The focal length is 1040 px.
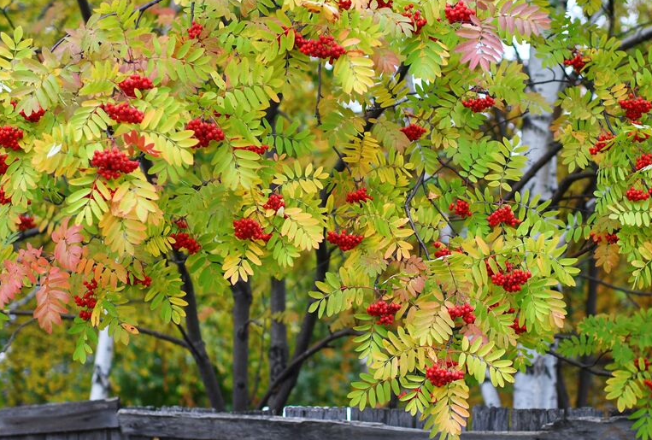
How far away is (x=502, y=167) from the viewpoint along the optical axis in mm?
3840

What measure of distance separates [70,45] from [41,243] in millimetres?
2298

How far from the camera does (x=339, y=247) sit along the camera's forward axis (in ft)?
11.9

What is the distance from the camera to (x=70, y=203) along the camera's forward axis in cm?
297

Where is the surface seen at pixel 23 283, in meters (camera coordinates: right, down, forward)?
(-0.99, 0.21, 3.52)

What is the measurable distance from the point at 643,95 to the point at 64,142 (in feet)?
7.34

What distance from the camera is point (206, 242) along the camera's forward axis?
361cm

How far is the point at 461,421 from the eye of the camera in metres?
3.50

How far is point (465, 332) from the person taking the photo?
3.35 meters

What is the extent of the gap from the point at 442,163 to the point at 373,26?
1.20 meters

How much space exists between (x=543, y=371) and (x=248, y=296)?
217cm

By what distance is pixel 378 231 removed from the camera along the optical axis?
3.57 m

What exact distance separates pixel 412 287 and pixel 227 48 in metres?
0.97

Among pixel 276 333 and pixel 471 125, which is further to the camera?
pixel 276 333

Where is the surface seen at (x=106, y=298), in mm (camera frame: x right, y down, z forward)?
(-740, 269, 3603)

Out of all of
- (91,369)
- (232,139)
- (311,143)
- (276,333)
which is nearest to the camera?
(232,139)

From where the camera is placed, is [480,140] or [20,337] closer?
[480,140]

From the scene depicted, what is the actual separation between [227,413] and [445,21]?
176cm

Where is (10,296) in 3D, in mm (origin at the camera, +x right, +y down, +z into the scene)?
(-1011, 251, 3461)

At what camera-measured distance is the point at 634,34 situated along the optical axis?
6.21m

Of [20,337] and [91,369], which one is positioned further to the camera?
[91,369]

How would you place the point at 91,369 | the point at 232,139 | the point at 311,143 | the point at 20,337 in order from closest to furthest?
the point at 232,139
the point at 311,143
the point at 20,337
the point at 91,369

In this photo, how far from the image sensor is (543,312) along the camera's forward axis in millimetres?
3389
